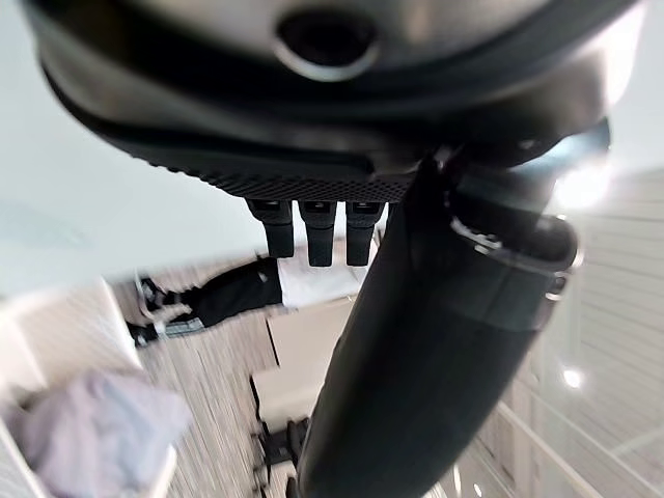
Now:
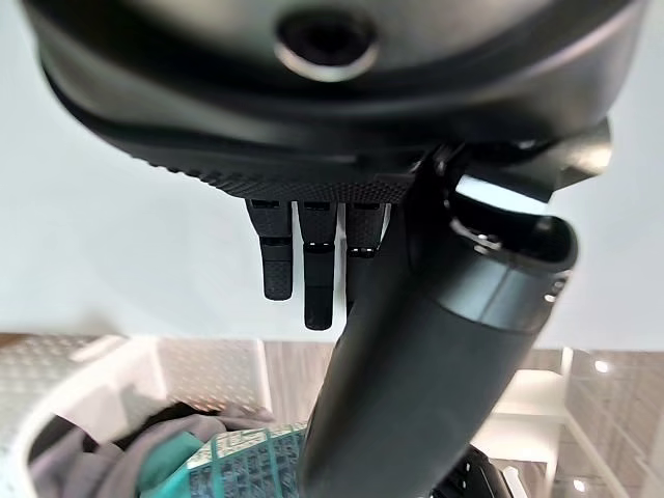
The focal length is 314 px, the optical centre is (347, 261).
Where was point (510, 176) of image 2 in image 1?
on the gripper
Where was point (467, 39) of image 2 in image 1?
on the gripper
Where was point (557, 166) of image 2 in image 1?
on the gripper
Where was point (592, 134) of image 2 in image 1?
on the gripper
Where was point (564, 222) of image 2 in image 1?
on the gripper
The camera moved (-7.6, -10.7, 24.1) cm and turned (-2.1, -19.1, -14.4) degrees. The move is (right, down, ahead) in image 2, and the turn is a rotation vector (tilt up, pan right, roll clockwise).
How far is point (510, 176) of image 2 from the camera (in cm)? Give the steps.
Same point in image 1: it moves with the camera, so can't triangulate
Depth by eye ≈ 6.0 cm
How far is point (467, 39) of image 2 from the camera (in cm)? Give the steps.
Same point in image 1: it moves with the camera, so can't triangulate
Depth by eye ≈ 4.2 cm
